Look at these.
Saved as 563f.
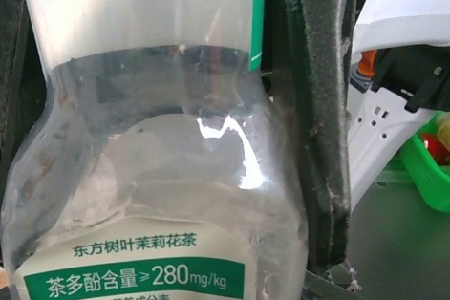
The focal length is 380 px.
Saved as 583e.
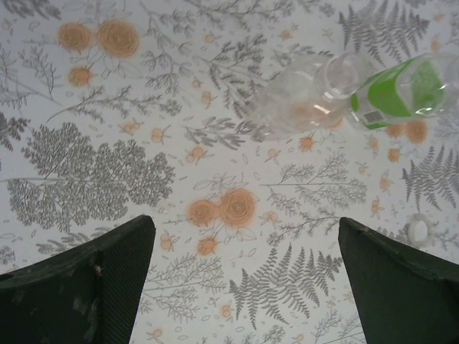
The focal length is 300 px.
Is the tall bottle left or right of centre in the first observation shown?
left
